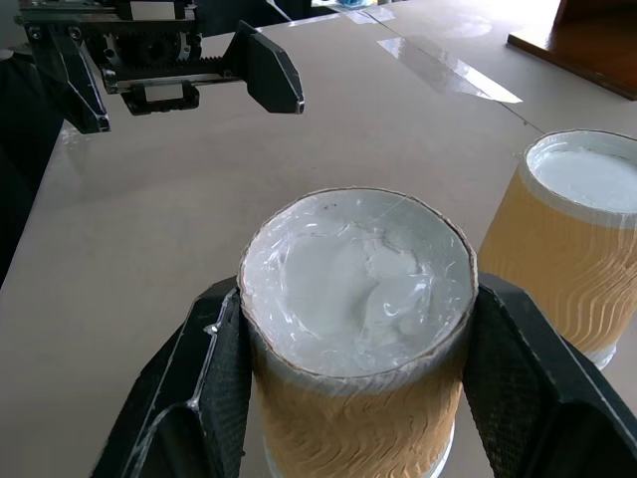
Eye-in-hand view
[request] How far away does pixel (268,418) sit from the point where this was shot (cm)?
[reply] 9.6
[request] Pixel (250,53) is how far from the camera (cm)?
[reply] 19.7
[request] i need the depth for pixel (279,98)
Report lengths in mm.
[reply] 184
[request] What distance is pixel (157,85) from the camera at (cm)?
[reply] 19.7
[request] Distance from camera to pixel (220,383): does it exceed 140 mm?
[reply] No
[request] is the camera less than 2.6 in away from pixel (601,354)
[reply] No
